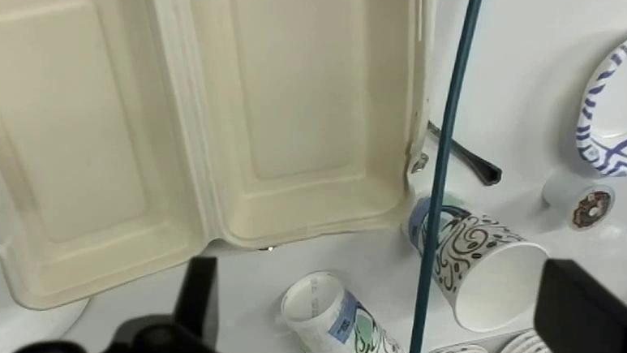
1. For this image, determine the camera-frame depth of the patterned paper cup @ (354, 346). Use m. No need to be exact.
About 0.52 m
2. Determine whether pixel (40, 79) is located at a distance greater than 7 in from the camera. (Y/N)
Y
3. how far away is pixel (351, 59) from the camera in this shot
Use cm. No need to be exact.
About 46 cm
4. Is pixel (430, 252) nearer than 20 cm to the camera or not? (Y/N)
N
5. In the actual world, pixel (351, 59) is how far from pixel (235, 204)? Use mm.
About 144 mm
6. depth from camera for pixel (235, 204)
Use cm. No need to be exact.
About 47 cm
